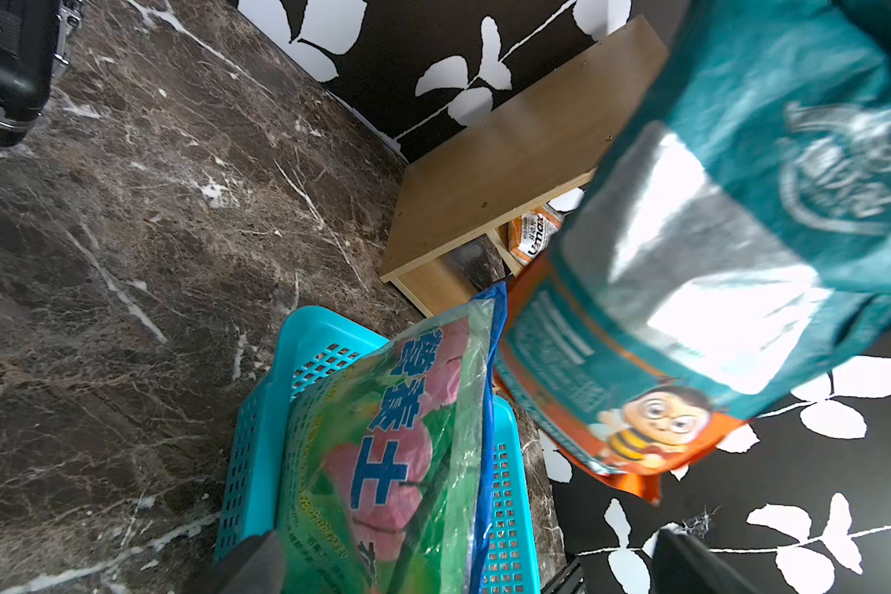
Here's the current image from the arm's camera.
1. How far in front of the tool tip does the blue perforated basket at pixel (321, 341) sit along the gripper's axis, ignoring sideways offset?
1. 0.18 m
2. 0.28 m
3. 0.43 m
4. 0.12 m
1
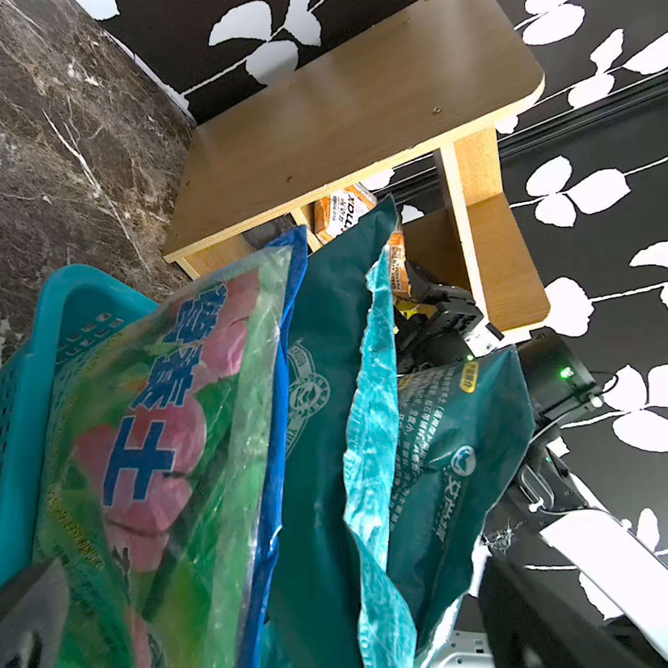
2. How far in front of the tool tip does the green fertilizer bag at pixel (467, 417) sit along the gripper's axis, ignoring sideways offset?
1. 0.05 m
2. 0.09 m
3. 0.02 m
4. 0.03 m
2
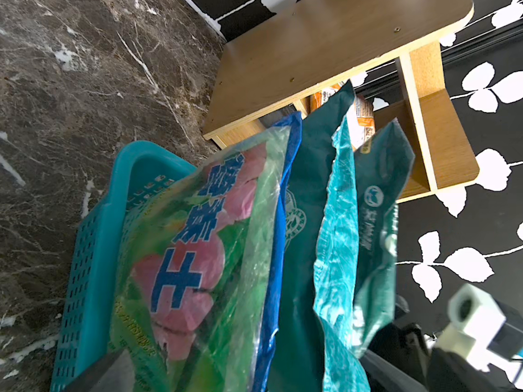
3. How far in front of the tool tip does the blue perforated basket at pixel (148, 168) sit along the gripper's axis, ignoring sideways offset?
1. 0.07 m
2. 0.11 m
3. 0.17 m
3
